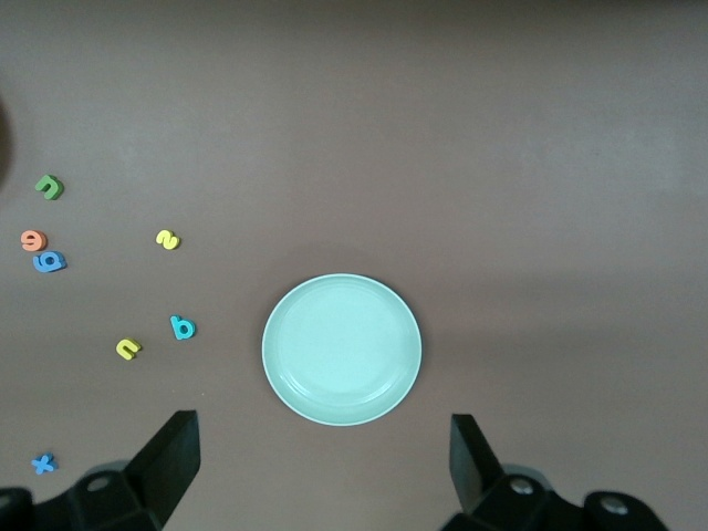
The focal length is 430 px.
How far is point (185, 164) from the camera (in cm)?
52.1
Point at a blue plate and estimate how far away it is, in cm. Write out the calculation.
Location: (343, 349)
Opposite edges: (262, 350), (420, 350)
Apparent span = 420 - 262 = 158 px
True span ~ 19.8 cm
Depth = focal length * true span / apparent span = 430 * 19.8 / 158 = 53.9 cm
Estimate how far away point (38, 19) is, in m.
0.497
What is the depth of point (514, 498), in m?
0.100
